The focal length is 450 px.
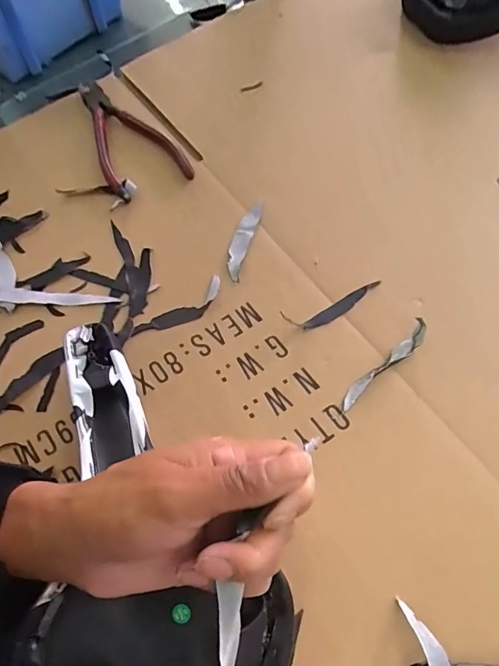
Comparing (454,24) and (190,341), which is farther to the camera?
(454,24)

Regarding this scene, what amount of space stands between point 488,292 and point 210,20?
404mm

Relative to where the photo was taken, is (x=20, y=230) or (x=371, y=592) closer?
(x=371, y=592)

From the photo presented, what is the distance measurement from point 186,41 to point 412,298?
374mm

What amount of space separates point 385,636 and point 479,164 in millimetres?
374

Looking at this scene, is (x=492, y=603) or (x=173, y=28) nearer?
(x=492, y=603)

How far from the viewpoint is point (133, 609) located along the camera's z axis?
0.215m

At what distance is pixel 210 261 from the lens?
1.237 feet

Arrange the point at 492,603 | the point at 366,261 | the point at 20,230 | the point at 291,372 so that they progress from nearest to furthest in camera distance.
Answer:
the point at 492,603 → the point at 291,372 → the point at 366,261 → the point at 20,230

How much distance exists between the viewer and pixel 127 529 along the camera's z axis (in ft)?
0.549

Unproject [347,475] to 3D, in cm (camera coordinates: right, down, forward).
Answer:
(6.3, 9.6, 27.9)

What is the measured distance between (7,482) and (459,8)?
0.546 metres

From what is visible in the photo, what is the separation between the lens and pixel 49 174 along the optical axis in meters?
0.434

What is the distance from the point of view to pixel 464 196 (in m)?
0.399

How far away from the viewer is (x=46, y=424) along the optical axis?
0.310 m

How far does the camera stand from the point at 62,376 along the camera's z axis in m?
0.328

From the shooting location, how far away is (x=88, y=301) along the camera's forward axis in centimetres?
36.4

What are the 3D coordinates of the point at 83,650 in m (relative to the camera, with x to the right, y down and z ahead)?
(-0.086, 0.166, 0.201)

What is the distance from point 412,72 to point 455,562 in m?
0.430

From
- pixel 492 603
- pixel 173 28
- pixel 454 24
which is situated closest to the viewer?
pixel 492 603

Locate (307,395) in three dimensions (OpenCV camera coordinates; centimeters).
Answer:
(4.0, 5.0, 31.5)

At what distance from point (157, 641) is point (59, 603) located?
5.6 cm

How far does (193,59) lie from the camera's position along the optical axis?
559 millimetres
